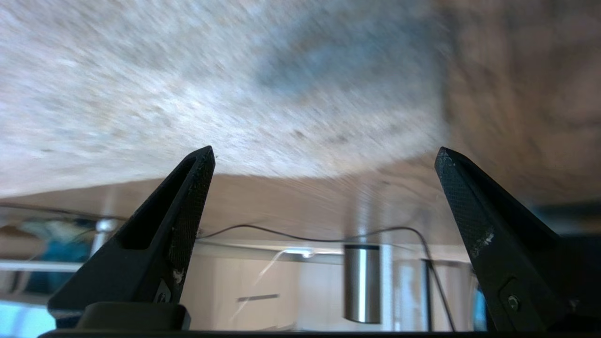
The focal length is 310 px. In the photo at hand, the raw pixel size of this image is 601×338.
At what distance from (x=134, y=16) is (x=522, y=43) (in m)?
0.164

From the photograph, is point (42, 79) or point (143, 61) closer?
point (143, 61)

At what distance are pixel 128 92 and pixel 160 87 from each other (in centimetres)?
2.5

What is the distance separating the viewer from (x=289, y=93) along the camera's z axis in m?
0.167

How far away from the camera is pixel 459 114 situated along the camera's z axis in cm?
18.7

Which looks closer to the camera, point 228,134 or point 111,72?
point 111,72

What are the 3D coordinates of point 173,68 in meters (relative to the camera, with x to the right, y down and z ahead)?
(-0.064, -0.053, 0.150)

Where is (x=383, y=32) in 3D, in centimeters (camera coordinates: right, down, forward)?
(3.3, -5.8, 12.3)

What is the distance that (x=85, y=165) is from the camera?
33.5cm

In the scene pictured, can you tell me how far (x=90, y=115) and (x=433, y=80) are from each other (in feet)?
0.725

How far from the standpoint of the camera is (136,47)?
0.137 meters

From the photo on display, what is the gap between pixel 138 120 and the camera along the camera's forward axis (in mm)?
212

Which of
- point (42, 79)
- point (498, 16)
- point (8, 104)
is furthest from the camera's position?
point (8, 104)

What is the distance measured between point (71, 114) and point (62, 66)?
0.219ft

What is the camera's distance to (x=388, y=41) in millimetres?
128

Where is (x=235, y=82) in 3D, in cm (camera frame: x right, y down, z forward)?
(-3.4, -4.8, 15.8)

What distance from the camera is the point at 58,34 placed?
13.2 centimetres

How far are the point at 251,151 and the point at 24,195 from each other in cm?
54.0

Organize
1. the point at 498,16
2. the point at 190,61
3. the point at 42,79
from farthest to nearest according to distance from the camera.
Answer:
the point at 42,79
the point at 190,61
the point at 498,16

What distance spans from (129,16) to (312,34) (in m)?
0.073

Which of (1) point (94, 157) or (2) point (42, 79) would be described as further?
(1) point (94, 157)

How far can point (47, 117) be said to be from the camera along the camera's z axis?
216mm

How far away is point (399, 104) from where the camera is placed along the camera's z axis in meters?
0.175
